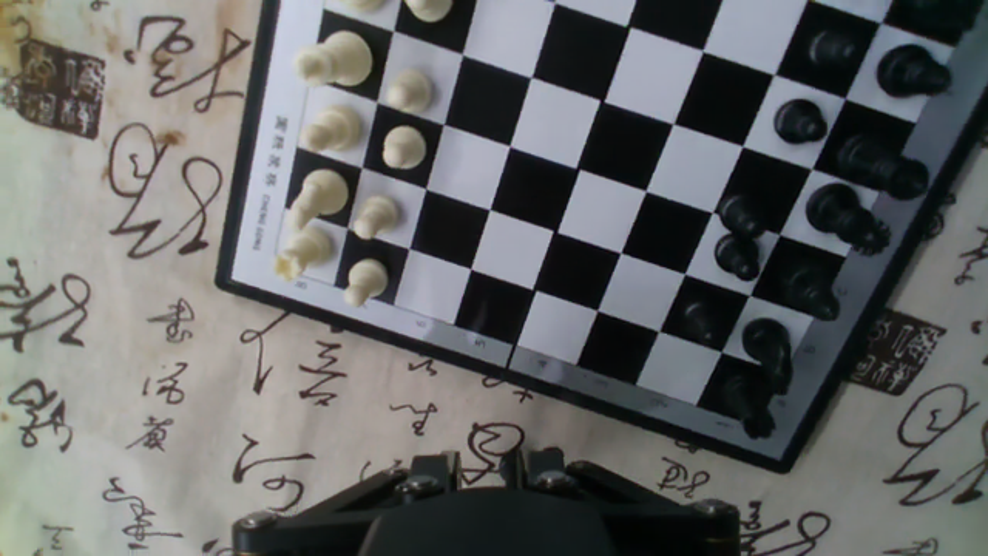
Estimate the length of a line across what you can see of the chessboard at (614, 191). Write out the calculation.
Physical size ≈ 22.2 cm
Edge pixels: (243, 128), (917, 243)
Size in pixels = √((917 − 243)² + (243 − 128)²) = 684 px
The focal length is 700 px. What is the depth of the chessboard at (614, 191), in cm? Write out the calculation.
Distance from the camera = focal length × physical size ÷ size in pixels = 700 × 22.2 ÷ 684 = 22.7 cm
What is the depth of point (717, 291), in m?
0.234
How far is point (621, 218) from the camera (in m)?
0.229
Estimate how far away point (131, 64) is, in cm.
24.2
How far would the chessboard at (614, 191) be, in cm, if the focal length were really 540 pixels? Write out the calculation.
Distance from the camera = focal length × physical size ÷ size in pixels = 540 × 22.2 ÷ 684 = 17.5 cm
